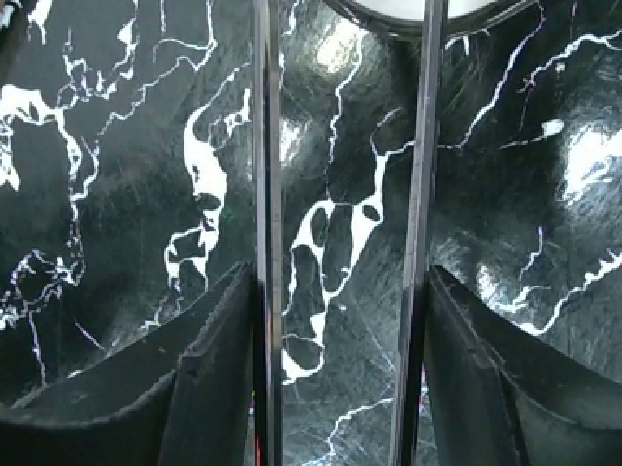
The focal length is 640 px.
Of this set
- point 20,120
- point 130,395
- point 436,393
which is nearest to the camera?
point 130,395

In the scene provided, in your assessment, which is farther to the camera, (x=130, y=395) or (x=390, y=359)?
(x=390, y=359)

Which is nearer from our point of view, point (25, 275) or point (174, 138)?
point (174, 138)

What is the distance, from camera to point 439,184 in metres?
0.209

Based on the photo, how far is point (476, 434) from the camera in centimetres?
8.6

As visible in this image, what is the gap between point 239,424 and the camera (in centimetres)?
12.1

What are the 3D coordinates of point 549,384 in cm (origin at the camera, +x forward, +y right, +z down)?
(7.9, 3.0, 1.9)

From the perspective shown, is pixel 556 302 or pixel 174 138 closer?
pixel 556 302

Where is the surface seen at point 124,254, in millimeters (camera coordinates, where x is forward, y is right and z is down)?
(257, -74, 8)

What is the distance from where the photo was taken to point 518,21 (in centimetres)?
18.7

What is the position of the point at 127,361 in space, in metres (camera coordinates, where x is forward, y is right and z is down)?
(0.093, -0.026, 0.018)

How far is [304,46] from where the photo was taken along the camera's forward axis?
0.690ft

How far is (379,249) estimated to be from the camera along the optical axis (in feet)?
0.730

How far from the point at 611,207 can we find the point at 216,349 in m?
0.146

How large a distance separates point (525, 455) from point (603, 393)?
17 mm

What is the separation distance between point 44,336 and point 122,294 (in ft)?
0.156

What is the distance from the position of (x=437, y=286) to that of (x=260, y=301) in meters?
0.038

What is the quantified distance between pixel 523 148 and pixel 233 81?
101 mm

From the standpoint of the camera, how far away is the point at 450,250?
21.4 centimetres

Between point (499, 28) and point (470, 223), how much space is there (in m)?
0.063

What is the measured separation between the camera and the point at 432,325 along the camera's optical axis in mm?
125

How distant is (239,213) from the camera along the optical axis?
0.236 metres

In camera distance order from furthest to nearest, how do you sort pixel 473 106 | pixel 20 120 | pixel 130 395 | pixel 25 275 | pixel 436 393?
pixel 25 275 > pixel 20 120 > pixel 473 106 > pixel 436 393 > pixel 130 395
